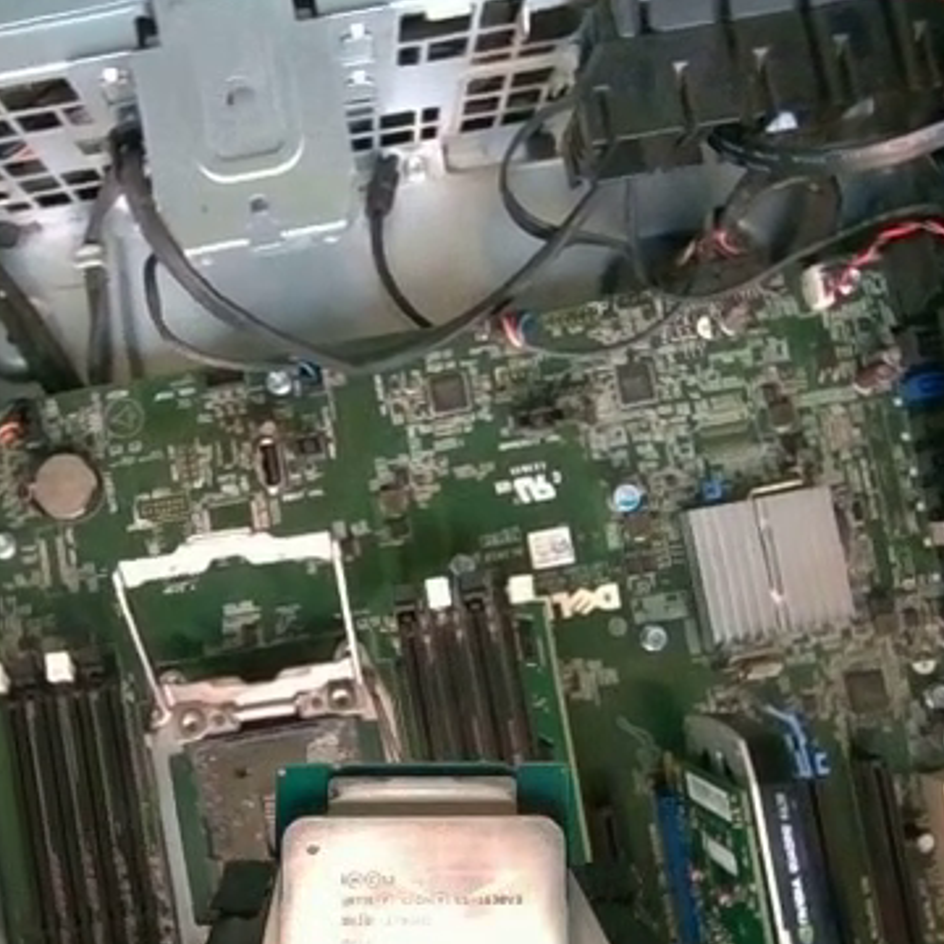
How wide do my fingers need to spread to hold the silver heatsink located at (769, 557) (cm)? My estimate is 4.5 cm.
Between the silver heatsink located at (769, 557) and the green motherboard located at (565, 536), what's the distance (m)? Estimated: 0.061 m.
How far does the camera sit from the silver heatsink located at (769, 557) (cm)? It's about 31.3 cm away.
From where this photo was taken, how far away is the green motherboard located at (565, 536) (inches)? The depth is 12.7 in.
